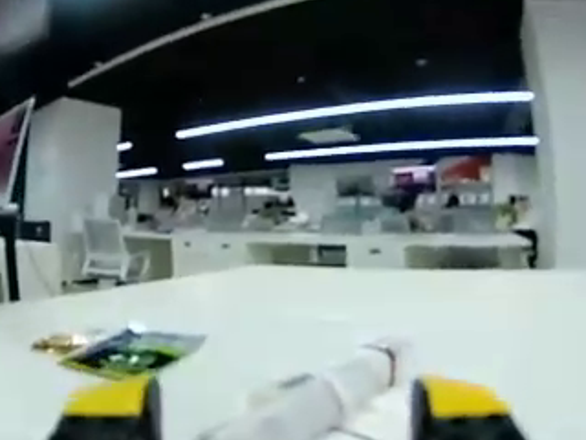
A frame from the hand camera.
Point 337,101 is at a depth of four hundred eighty-six centimetres.
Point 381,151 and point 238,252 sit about three hundred twenty-one centimetres from each other.
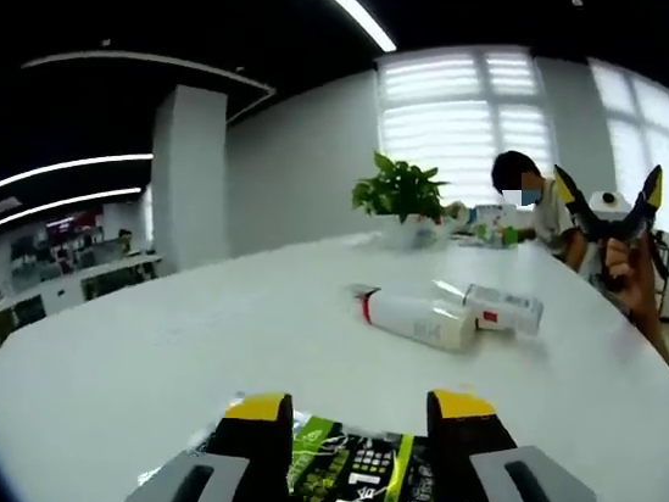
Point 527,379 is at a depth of fifteen centimetres.
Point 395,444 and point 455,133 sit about two hundred fifty-six centimetres from each other.
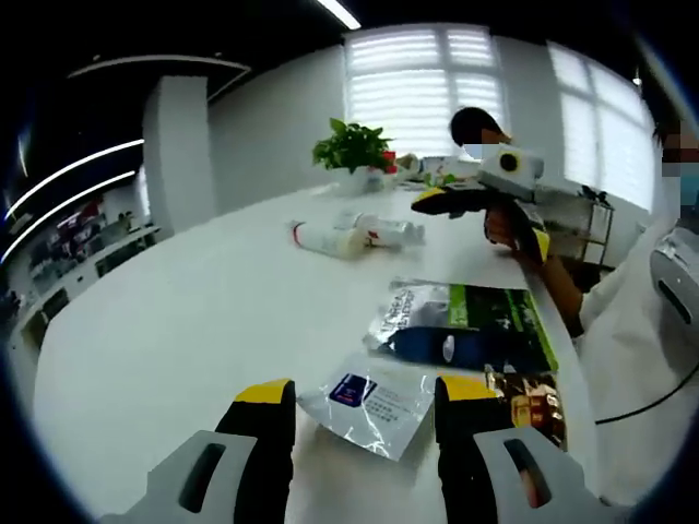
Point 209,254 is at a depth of forty-three centimetres.
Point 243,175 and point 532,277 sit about three hundred fifty centimetres from each other.
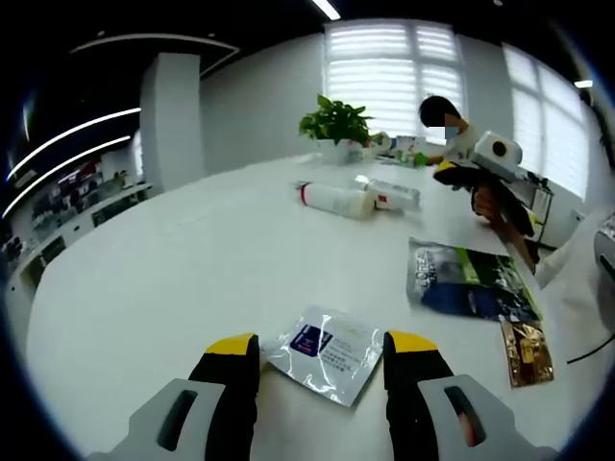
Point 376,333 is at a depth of twelve centimetres.
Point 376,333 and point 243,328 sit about ten centimetres from each other.
